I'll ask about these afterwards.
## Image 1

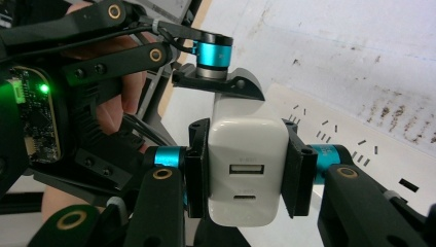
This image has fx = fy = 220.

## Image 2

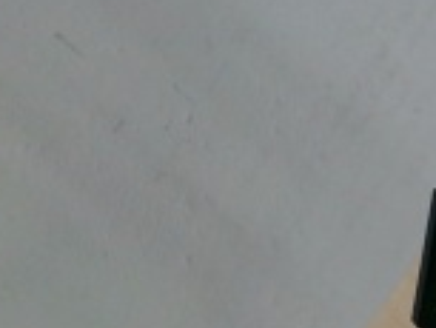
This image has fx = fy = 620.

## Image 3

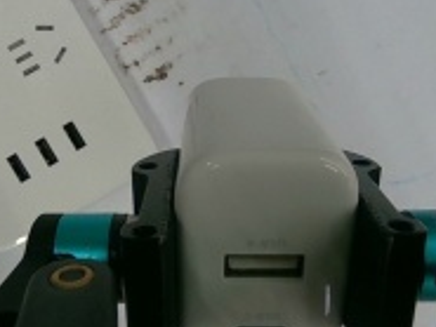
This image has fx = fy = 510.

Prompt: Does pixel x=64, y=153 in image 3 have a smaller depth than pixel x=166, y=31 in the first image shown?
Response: No

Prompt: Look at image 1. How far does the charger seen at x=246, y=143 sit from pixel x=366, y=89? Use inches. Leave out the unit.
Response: 9.0

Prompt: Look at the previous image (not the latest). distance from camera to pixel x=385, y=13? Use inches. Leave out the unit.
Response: 11.6

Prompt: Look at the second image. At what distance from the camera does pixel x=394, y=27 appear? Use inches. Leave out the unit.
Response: 11.6

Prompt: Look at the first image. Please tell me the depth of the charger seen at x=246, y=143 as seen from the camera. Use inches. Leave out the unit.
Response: 3.3

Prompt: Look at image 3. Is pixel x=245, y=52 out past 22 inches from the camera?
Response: No

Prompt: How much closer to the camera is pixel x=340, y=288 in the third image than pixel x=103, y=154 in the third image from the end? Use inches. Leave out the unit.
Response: 1.0

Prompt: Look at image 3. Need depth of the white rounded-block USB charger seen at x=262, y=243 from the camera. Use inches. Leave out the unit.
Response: 3.4

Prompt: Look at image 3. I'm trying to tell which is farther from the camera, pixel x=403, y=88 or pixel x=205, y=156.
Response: pixel x=403, y=88

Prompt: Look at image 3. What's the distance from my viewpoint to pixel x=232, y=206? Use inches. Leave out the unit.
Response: 3.3

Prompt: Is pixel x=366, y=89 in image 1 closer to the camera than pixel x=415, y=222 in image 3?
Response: No

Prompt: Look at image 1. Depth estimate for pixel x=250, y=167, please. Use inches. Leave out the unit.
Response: 3.5

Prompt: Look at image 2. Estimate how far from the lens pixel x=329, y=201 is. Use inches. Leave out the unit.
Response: 11.2

